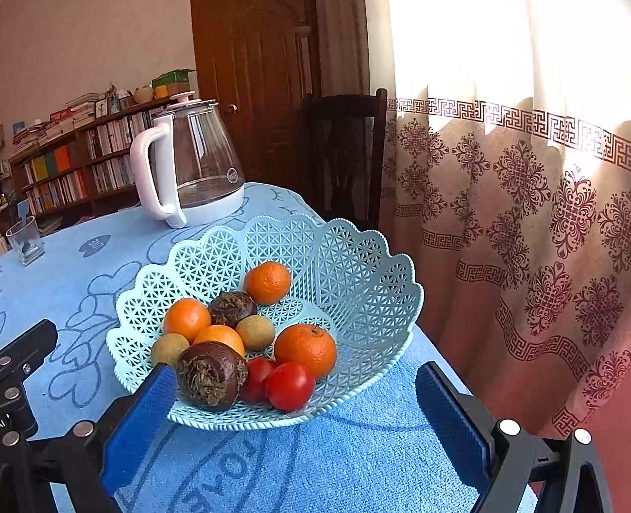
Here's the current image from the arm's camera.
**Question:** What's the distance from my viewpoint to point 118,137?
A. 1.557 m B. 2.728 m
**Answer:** A.

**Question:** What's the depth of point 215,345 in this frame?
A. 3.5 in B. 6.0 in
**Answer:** B.

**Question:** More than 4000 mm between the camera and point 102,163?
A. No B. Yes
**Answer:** A.

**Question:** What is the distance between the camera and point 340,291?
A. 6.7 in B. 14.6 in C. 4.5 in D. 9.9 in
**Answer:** D.

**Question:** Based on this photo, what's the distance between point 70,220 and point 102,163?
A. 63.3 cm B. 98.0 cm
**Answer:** A.

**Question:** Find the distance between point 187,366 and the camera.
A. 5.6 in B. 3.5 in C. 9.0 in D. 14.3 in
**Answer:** A.

